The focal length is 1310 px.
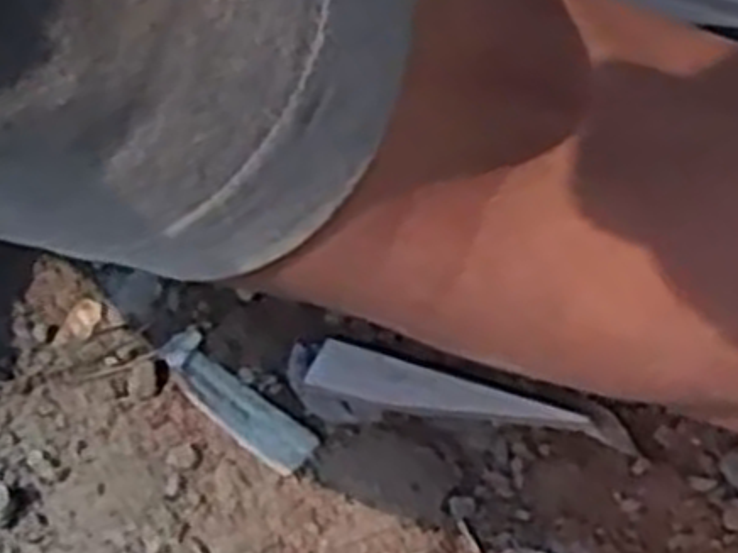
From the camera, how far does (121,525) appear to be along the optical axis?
20.02 inches

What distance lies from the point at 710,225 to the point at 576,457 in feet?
0.943

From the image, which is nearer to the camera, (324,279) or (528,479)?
(324,279)

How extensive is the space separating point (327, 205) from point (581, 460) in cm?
30.9

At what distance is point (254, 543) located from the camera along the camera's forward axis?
0.493m

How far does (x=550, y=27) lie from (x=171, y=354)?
0.342 m

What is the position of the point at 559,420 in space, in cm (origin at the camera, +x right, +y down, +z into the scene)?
(7.3, 5.5, 50.8)

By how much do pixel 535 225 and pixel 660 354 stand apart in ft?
0.107

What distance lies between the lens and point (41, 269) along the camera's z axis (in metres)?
0.595

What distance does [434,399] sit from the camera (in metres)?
0.523

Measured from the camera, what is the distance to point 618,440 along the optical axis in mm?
512

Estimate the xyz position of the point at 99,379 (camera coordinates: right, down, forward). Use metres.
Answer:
(-0.116, 0.044, 0.559)

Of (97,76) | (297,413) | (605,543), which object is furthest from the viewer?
(297,413)

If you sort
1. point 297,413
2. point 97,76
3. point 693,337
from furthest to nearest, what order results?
point 297,413
point 693,337
point 97,76

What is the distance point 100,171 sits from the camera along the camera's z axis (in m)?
0.216

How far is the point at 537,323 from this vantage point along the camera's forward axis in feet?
0.794

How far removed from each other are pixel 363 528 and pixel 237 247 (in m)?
0.275

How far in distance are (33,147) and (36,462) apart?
349 mm

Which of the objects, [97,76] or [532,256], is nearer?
[97,76]

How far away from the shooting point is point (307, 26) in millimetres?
212

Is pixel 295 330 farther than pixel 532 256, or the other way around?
pixel 295 330

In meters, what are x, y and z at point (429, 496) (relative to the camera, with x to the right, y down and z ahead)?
(0.022, 0.082, 0.494)

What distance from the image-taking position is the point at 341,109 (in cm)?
21.9
